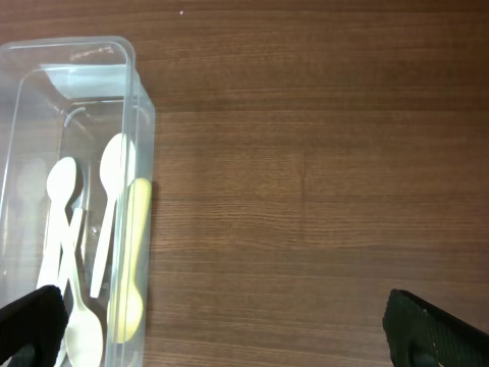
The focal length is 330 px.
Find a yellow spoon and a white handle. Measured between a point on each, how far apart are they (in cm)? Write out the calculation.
Yellow spoon: at (130, 302), depth ≈ 31.6 cm
White handle: at (103, 232), depth ≈ 34.5 cm
Offset in the image plane ≈ 7.2 cm
Depth offset = 34.5 − 31.6 = 2.9 cm
Distance = √(offset in the image plane² + depth offset²) = √(7.2² + 2.9²) = 7.8 cm
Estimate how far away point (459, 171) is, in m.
0.330
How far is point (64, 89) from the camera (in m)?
0.353
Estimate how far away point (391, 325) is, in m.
0.092
